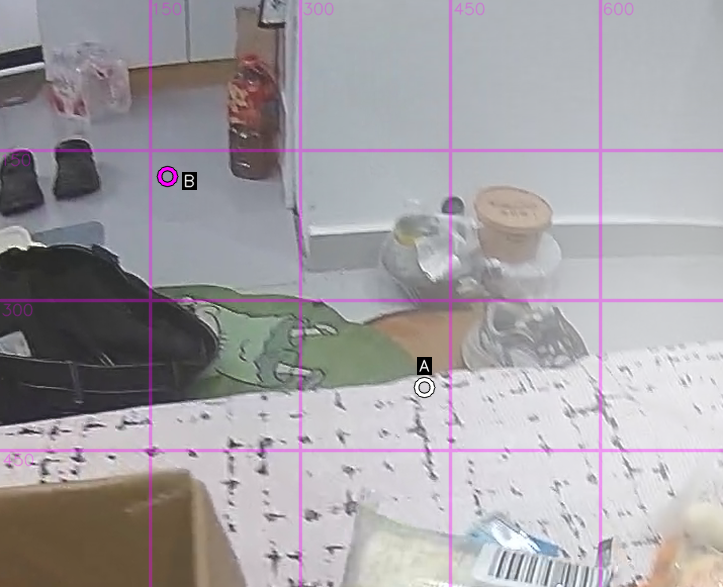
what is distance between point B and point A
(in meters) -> 1.50 m
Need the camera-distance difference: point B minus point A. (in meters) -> 1.37 m
